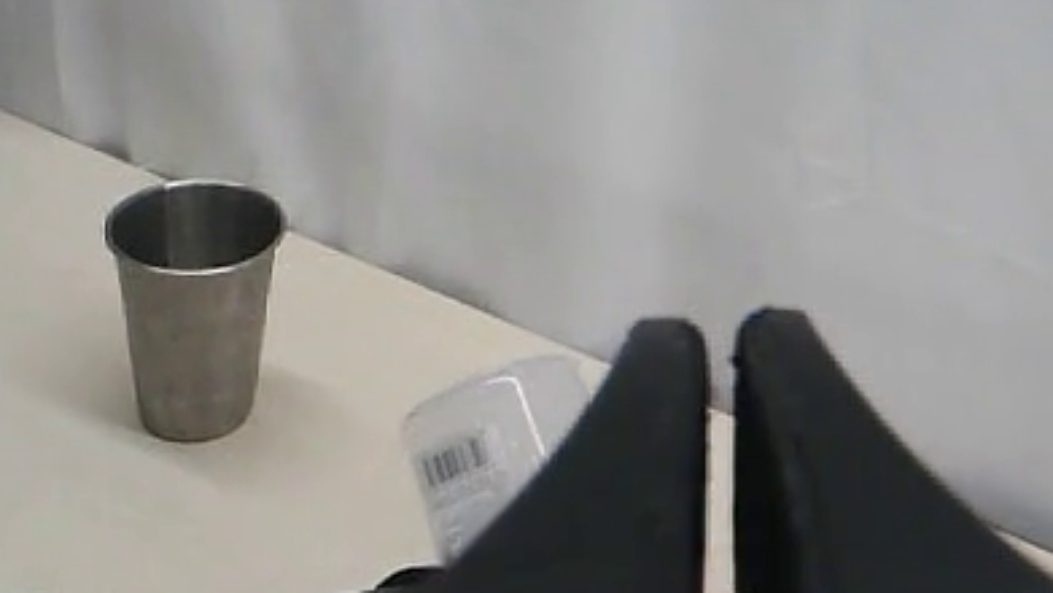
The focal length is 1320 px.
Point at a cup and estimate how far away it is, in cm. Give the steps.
Pixel: (195, 241)
Opposite edges: (195, 181), (195, 440)
Apparent size = 440 - 181 = 259 px
Actual size ≈ 14.3 cm
Depth = focal length × actual size / apparent size = 1320 × 14.3 / 259 = 72.9 cm
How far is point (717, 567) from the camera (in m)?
0.726
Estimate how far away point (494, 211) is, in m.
0.862
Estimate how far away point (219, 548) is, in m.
0.679
